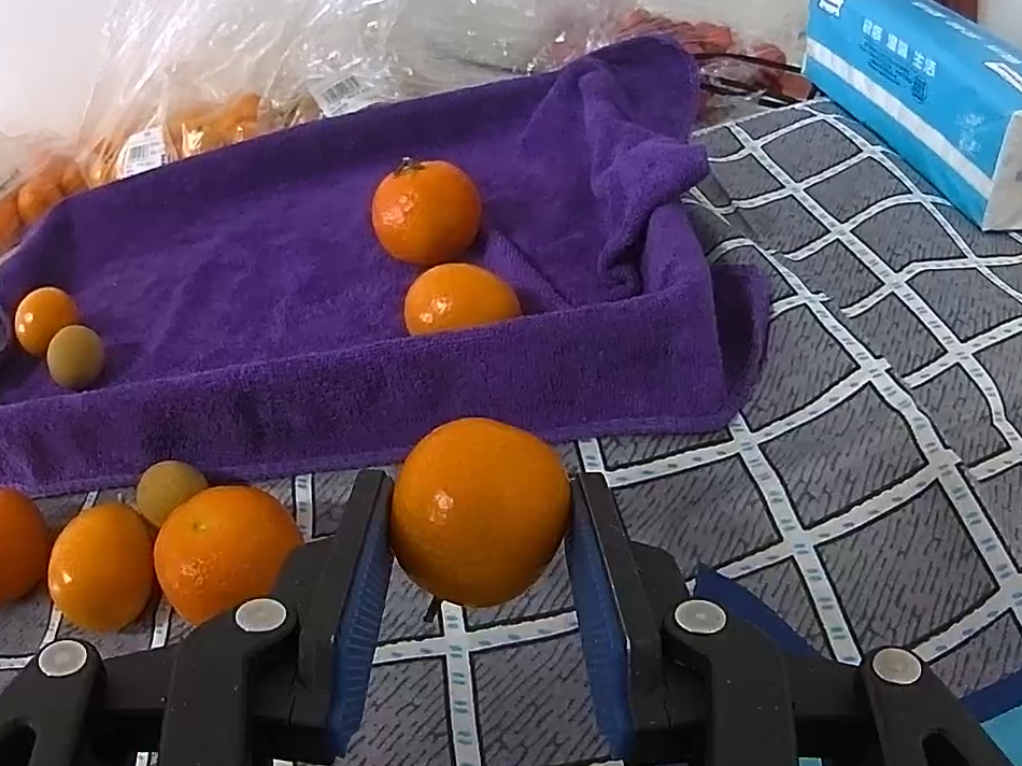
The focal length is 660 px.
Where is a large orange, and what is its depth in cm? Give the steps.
Pixel: (482, 491)
Opposite edges: (434, 595), (518, 429)
Size in the image = sqrt((518 - 434)^2 + (595 - 429)^2) = 186 px
Physical size ≈ 3.1 cm
Depth = focal length * physical size / size in the image = 660 * 3.1 / 186 = 11.0 cm
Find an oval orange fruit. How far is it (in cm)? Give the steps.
Pixel: (423, 204)
Opposite edges: (371, 210), (481, 214)
Size in the image = sqrt((481 - 371)^2 + (214 - 210)^2) = 110 px
Physical size ≈ 4.3 cm
Depth = focal length * physical size / size in the image = 660 * 4.3 / 110 = 25.8 cm
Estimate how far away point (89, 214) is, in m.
0.346
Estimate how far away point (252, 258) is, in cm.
30.0
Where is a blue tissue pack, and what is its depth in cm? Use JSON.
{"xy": [1015, 145], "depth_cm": 17.7}
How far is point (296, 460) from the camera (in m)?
0.189
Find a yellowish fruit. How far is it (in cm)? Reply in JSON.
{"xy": [166, 485], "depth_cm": 17.4}
